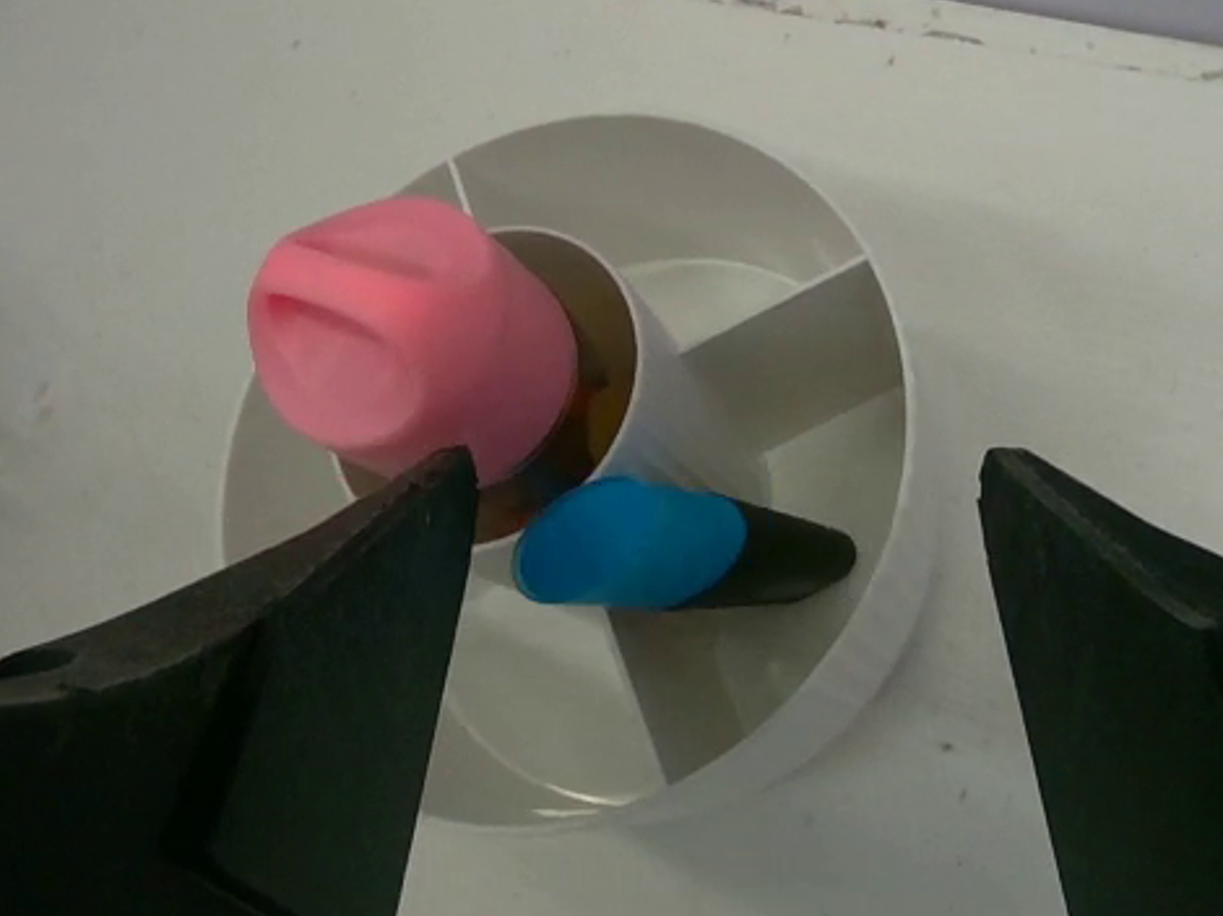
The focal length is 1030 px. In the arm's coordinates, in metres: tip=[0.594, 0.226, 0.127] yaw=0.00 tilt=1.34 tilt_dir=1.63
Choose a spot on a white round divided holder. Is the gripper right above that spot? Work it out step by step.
White round divided holder: at (865, 344)
Spot straight below the gripper: (851, 630)
Offset right in the picture ≈ 0.014 m
Offset up in the picture ≈ 0.055 m
Picture right, in the arm's axes = (cos(yaw), sin(yaw)) = (cos(0.00), sin(0.00)) = (1.000, 0.000)
Picture up, in the arm's axes = (-sin(yaw), cos(yaw)) = (0.000, 1.000)
Move = offset right · picture right + offset up · picture up = 0.014 · (1.000, 0.000) + 0.055 · (0.000, 1.000) = (0.014, 0.055) m
Target = tip + move = (0.594, 0.226) + (0.014, 0.055) = (0.608, 0.281) m
Distance to move = √(0.014² + 0.055²) = 0.057 m
Lined up (within 0.02 m)? 0.057 ≥ 0.02, so no
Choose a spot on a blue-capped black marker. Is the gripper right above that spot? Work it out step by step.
Blue-capped black marker: at (662, 550)
Spot straight below the gripper: (851, 630)
Offset right in the picture ≈ -0.016 m
Offset up in the picture ≈ -0.004 m
Picture right, in the arm's axes = (cos(yaw), sin(yaw)) = (cos(0.00), sin(0.00)) = (1.000, 0.000)
Picture up, in the arm's axes = (-sin(yaw), cos(yaw)) = (0.000, 1.000)
Move = offset right · picture right + offset up · picture up = -0.016 · (1.000, 0.000) + (-0.004) · (0.000, 1.000) = (-0.016, -0.004) m
Target = tip + move = (0.594, 0.226) + (-0.016, -0.004) = (0.578, 0.222) m
Distance to move = √((-0.016)² + (-0.004)²) = 0.016 m
Lined up (within 0.02 m)? 0.016 < 0.02, so yes
